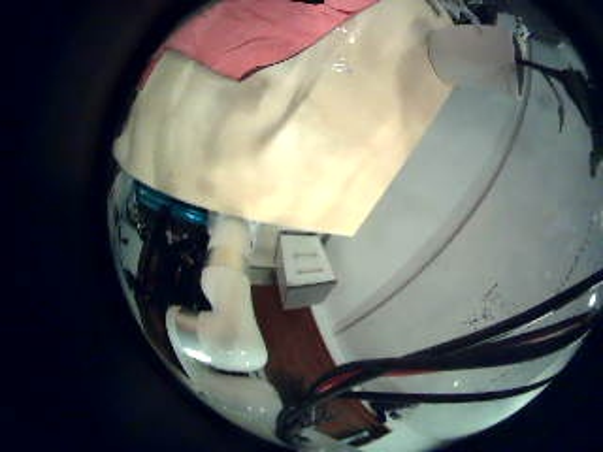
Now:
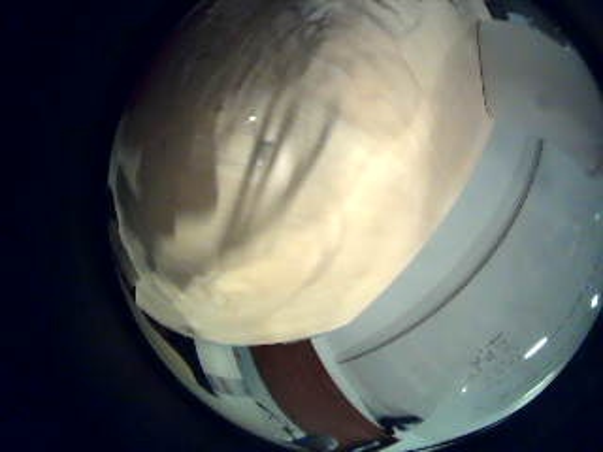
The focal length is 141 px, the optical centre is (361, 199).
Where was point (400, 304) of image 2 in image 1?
[397, 259]
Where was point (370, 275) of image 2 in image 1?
[373, 154]
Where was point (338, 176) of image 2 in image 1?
[364, 84]
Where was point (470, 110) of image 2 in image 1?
[421, 75]
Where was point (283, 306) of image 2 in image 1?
[327, 149]
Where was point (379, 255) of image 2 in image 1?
[378, 136]
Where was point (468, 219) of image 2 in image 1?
[455, 179]
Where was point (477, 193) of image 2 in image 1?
[463, 159]
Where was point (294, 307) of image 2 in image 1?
[331, 156]
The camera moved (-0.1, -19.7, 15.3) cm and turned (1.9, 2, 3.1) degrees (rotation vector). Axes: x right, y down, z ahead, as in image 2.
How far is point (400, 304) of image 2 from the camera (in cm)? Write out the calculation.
Match in image 1: (397, 259)
Lens distortion: too large to triangulate
Depth by eye ≈ 65.1 cm
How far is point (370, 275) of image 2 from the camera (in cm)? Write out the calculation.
Match in image 1: (373, 154)
Lens distortion: too large to triangulate
Depth by eye ≈ 17.4 cm
